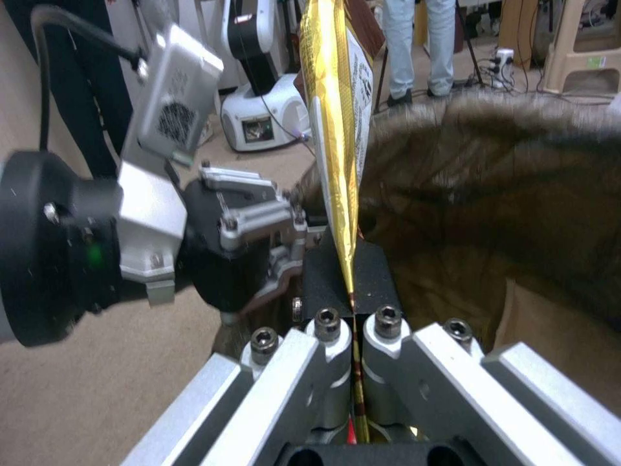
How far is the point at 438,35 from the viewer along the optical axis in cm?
173.9

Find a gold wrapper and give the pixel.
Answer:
(339, 129)

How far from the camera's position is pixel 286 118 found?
170.3 cm

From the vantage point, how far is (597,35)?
5.161 feet

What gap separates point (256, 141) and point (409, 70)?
923 mm

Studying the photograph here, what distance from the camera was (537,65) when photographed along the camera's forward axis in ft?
6.48

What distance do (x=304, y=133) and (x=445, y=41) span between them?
875 millimetres

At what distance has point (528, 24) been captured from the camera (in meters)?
1.94

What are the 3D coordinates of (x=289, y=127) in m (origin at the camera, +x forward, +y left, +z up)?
(1.721, 0.124, 0.426)

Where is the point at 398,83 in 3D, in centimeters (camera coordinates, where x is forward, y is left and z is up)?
(180.5, -50.1, 64.2)

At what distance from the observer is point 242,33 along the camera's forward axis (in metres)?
1.56

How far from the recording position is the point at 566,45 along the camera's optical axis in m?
1.56

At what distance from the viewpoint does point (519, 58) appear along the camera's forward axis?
202.6 cm
